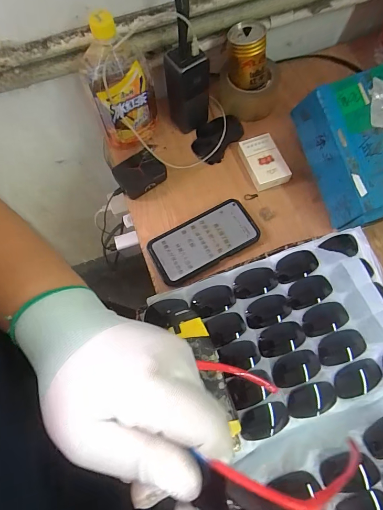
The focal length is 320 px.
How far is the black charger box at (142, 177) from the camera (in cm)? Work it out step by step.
Opposite edges: (120, 188), (160, 161)
Actual size across the line of sight ≈ 7.9 cm
Size in the image = √((160 - 120)² + (188 - 161)²) = 48 px
Distance = focal length × actual size / size in the image = 320 × 7.9 / 48 = 52.7 cm
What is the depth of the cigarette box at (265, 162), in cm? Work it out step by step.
Opposite edges: (252, 137), (276, 186)
Actual size across the line of sight ≈ 9.0 cm
Size in the image = √((276 - 252)² + (186 - 137)²) = 55 px
Distance = focal length × actual size / size in the image = 320 × 9.0 / 55 = 52.4 cm
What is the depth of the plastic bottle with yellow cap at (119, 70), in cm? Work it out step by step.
Opposite edges: (92, 12), (144, 140)
Actual size across the line of sight ≈ 20.8 cm
Size in the image = √((144 - 92)² + (140 - 12)²) = 138 px
Distance = focal length × actual size / size in the image = 320 × 20.8 / 138 = 48.2 cm
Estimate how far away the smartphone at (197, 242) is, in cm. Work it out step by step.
Opposite edges: (156, 267), (251, 216)
Actual size across the line of sight ≈ 16.4 cm
Size in the image = √((251 - 156)² + (267 - 216)²) = 108 px
Distance = focal length × actual size / size in the image = 320 × 16.4 / 108 = 48.6 cm
